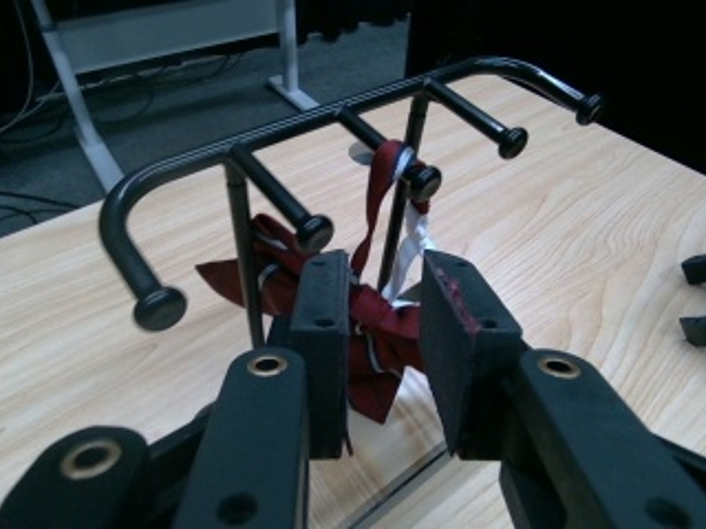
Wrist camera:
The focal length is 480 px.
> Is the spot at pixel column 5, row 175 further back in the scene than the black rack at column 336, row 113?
yes
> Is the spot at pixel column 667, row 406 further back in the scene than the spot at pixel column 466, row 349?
yes
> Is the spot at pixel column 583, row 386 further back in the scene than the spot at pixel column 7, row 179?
no
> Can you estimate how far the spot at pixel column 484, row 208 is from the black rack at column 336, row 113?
Estimated: 287 mm.
